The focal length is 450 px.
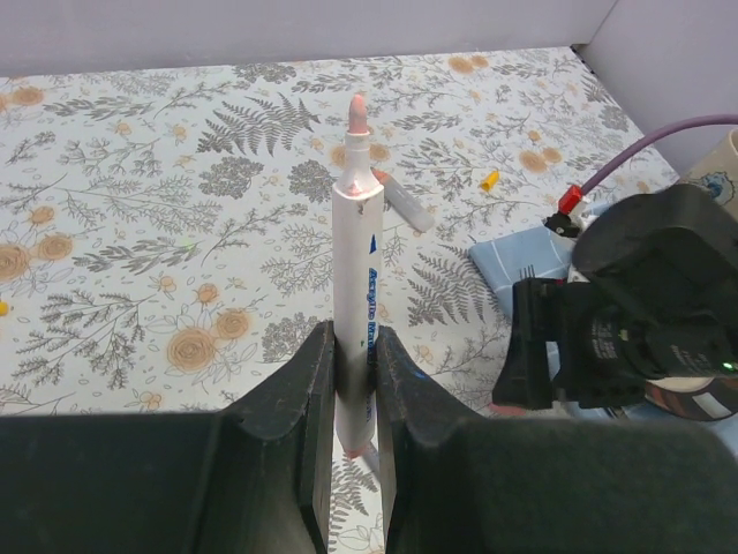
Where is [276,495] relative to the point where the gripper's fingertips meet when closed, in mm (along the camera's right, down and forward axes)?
(-9, 8, -96)

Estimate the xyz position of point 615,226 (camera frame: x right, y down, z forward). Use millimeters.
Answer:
(145, -31, 255)

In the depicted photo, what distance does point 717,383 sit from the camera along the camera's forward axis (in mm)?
475

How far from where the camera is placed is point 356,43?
63.7 cm

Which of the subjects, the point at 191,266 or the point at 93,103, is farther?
the point at 93,103

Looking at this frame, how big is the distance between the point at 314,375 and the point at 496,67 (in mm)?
747

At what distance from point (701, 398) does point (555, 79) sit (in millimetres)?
531

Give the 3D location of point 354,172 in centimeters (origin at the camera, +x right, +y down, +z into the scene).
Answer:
(-0.1, -2.4, 10.0)

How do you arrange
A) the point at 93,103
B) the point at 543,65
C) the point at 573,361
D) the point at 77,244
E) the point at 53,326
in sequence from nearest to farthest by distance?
the point at 573,361 → the point at 53,326 → the point at 77,244 → the point at 93,103 → the point at 543,65

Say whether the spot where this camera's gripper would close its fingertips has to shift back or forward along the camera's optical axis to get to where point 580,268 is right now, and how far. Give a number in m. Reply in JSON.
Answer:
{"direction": "forward", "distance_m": 0.109}

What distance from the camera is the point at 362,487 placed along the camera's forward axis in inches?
14.40

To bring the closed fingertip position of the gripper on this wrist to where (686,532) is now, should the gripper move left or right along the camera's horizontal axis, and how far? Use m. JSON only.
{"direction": "right", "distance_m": 0.023}

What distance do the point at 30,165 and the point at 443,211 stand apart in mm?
436

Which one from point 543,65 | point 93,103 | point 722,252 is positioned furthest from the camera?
point 543,65

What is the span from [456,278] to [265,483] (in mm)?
455

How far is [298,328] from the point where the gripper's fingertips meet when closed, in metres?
0.279

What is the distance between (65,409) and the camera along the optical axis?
1.135 ft

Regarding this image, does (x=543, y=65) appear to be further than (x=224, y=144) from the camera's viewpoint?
Yes

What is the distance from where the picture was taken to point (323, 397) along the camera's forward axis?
90 mm

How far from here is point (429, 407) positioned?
8.1cm

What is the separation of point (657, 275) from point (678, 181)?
1.370 feet

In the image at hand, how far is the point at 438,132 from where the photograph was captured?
603mm

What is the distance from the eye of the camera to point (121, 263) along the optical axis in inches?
16.31

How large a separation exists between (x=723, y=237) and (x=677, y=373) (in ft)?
0.319

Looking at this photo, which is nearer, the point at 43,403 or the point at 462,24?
the point at 43,403

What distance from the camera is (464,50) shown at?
0.722m

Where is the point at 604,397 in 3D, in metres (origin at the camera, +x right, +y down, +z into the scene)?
(0.179, 0.085, 0.327)
